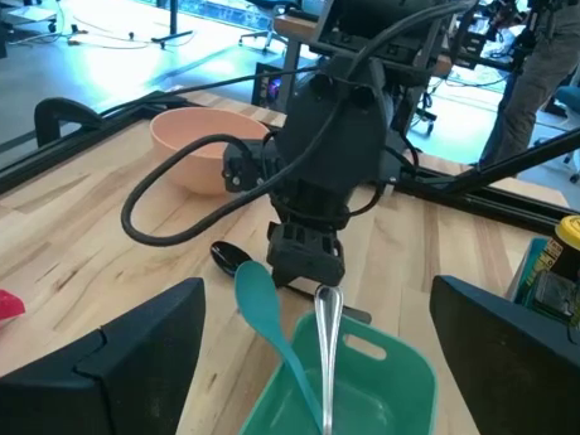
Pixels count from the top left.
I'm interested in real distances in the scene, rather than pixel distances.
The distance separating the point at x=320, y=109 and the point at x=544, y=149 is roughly 43.1 centimeters.
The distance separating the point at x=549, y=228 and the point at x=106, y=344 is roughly 65.8 centimeters.
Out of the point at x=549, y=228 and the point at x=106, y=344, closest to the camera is the point at x=106, y=344.
